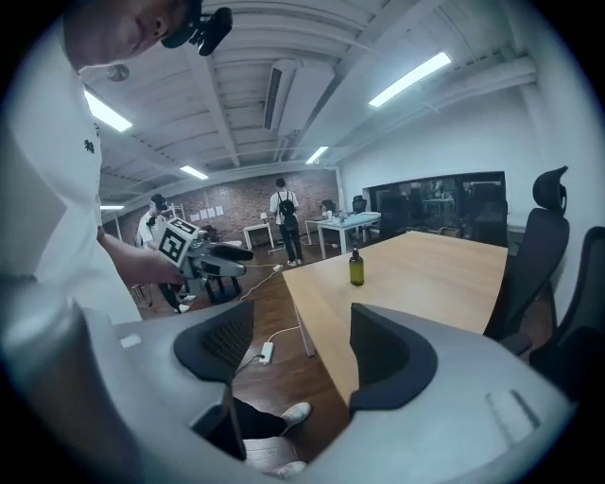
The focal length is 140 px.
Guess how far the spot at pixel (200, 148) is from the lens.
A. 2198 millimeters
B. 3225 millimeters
A
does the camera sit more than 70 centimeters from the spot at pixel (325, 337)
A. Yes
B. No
B
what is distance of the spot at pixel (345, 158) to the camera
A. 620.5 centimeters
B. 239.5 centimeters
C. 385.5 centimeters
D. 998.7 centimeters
C
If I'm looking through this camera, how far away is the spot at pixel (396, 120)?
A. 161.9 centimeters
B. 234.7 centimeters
A
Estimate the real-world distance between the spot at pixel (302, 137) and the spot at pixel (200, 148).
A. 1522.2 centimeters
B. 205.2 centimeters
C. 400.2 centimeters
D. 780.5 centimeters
B
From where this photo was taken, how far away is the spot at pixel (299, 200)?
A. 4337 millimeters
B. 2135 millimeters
A
